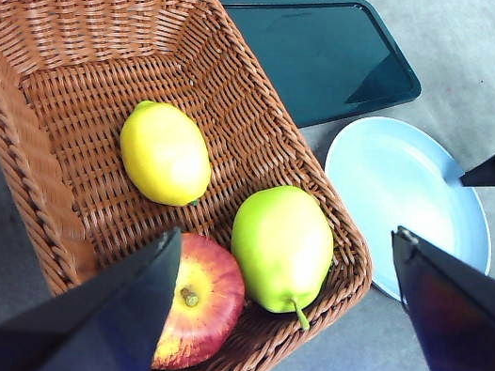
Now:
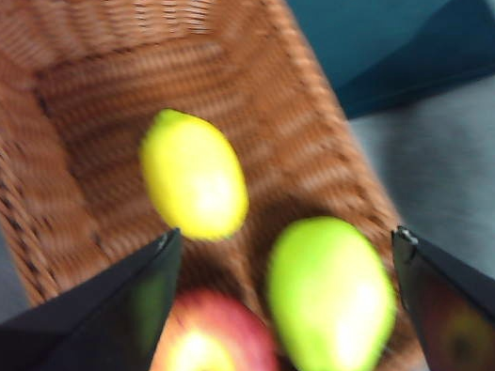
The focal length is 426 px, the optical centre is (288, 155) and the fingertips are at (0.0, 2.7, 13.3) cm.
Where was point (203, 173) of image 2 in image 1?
[178, 144]
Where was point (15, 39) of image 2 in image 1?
[10, 44]
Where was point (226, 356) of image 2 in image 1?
[203, 275]
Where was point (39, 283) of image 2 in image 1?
[48, 235]
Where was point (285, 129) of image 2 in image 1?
[237, 125]
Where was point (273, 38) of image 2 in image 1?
[226, 53]
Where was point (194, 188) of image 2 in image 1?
[171, 155]
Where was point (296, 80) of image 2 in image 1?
[246, 85]
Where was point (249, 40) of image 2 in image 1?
[205, 58]
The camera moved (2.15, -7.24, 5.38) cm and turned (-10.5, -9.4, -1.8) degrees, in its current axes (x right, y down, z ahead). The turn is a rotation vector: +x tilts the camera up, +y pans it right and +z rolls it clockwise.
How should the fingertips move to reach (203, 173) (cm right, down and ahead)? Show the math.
Same point in image 1: (178, 144)
Lens distortion: small
With the camera's turn undone = (178, 144) rotated by (10.5, 9.4, 1.8) degrees = (250, 64)
Parallax in y = 64 - 173 = -109 px
Pixels from centre = 64 - 155 = -91 px
Depth = (focal length · move down - pixels from centre · move ahead) / parallax = (426 · (-7.24) - (-91) · 5.38) / (-109) = (-3084.24 - (-489.58)) / (-109) = -2594.66 / (-109) = 23.8 cm
Right of the camera = (x - centre x) · depth / focal length = (203 - 288) · 23.8 / 426 = -4.7 cm
Down from the camera = (y - centre y) · depth / focal length = (173 - 155) · 23.8 / 426 = 1.0 cm
Offset = (right, down, depth) - fingertips = (-4.7, 1.0, 23.8) - (0.0, 2.7, 13.3) = (-4.7, -1.7, 10.5) cm
If I closed now, would that point be between the fingertips? no
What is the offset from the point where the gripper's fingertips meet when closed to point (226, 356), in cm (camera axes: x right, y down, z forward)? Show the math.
Same point in image 1: (203, 275)
Lens distortion: small
With the camera's turn undone = (203, 275) rotated by (10.5, 9.4, 1.8) degrees = (273, 191)
Parallax in y = 191 - 356 = -165 px
Pixels from centre = 191 - 155 = 36 px
Depth = (focal length · move down - pixels from centre · move ahead) / parallax = (426 · (-7.24) - 36 · 5.38) / (-165) = (-3084.24 - 193.68) / (-165) = -3277.92 / (-165) = 19.9 cm
Right of the camera = (x - centre x) · depth / focal length = (226 - 288) · 19.9 / 426 = -2.9 cm
Down from the camera = (y - centre y) · depth / focal length = (356 - 155) · 19.9 / 426 = 9.4 cm
Offset = (right, down, depth) - fingertips = (-2.9, 9.4, 19.9) - (0.0, 2.7, 13.3) = (-2.9, 6.7, 6.6) cm
If I closed now, would that point be between the fingertips? no
